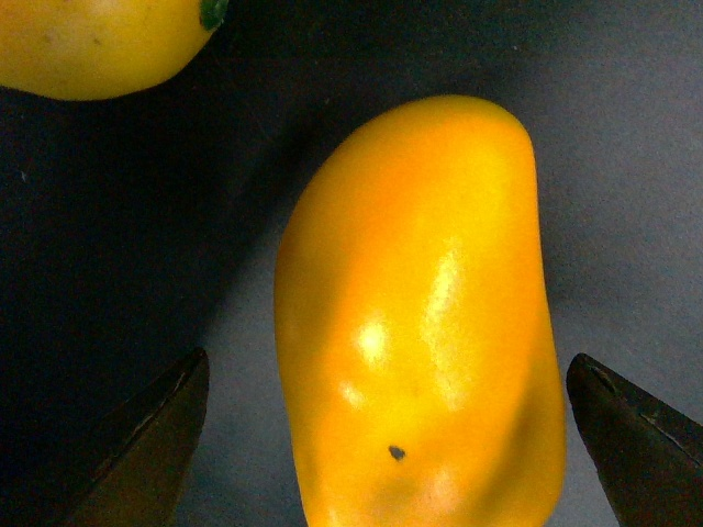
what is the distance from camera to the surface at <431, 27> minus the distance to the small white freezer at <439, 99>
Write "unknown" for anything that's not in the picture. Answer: unknown
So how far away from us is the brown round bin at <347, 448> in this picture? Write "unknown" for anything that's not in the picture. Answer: unknown
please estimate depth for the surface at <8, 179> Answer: 14.7 centimetres.
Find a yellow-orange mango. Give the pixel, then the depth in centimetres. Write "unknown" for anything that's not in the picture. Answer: <422, 320>, 7.4 centimetres
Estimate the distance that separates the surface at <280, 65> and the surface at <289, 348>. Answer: 7.8 centimetres.
